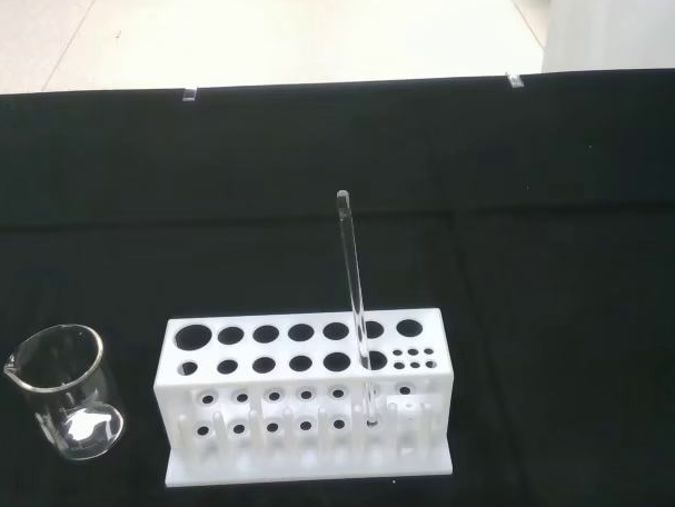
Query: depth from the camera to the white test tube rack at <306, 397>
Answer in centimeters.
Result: About 56.2 cm.
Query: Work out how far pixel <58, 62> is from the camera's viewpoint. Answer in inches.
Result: It's 104.7 in away.
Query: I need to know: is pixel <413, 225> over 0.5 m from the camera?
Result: yes
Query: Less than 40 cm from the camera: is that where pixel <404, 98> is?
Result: no
